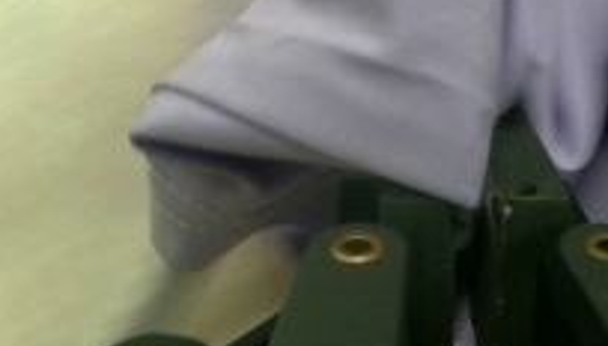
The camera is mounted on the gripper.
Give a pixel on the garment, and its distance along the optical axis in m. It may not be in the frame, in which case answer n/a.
column 391, row 61, 0.093 metres
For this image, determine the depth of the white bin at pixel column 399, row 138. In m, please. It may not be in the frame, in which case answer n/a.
n/a
